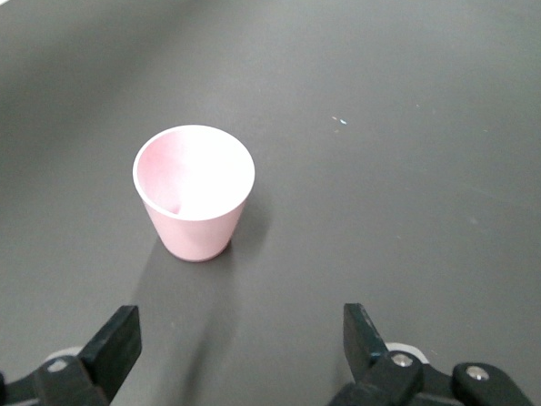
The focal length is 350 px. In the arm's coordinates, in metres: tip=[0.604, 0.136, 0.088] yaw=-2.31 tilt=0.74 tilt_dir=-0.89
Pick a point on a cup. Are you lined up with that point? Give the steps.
Cup: pixel (195, 192)
Spot straight below the gripper: (234, 367)
Gap right in the image ~ -0.038 m
Gap up in the image ~ 0.125 m
Image right, in the arm's axes = (cos(yaw), sin(yaw)) = (cos(-2.31), sin(-2.31)) = (-0.674, -0.739)
Image up, in the arm's axes = (-sin(yaw), cos(yaw)) = (0.739, -0.674)
Move = gap right * image right + gap up * image up = -0.038 * (-0.674, -0.739) + 0.125 * (0.739, -0.674) = (0.118, -0.056) m
Target = tip + move = (0.604, 0.136) + (0.118, -0.056) = (0.722, 0.080) m
Length of the move = sqrt(0.118**2 + (-0.056)**2) = 0.131 m
Lined up (within 0.02 m)? 0.131 >= 0.02, so no
